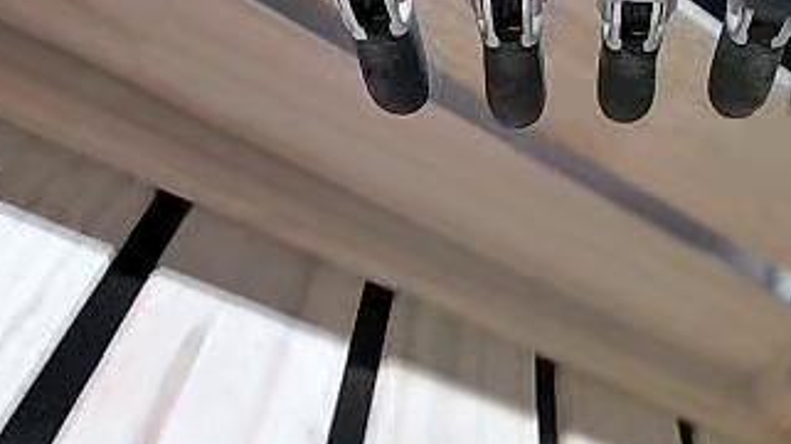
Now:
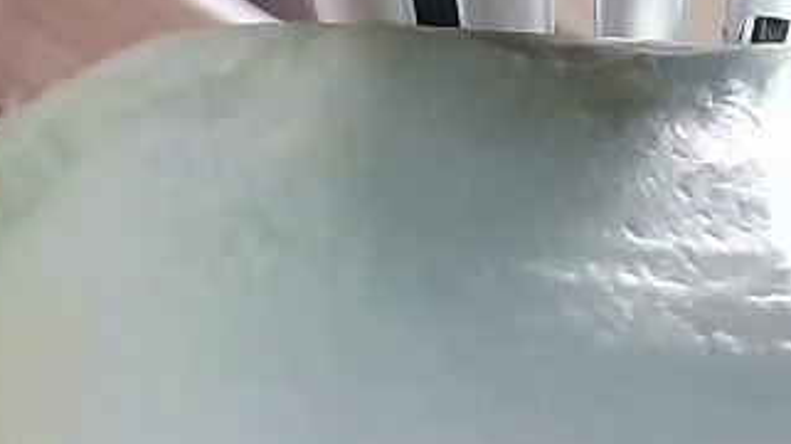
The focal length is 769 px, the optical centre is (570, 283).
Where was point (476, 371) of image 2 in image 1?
out of view
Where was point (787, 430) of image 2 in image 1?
out of view
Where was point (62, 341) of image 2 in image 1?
out of view
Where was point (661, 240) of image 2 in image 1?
out of view
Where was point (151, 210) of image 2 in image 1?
out of view
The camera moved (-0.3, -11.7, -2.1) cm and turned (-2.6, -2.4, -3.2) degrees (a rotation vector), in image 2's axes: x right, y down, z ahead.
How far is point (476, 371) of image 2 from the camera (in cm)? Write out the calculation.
In image 1: out of view, so can't triangulate
Depth by eye ≈ 9.1 cm
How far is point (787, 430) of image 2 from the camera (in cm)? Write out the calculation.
In image 1: out of view, so can't triangulate
Depth by eye ≈ 9.6 cm
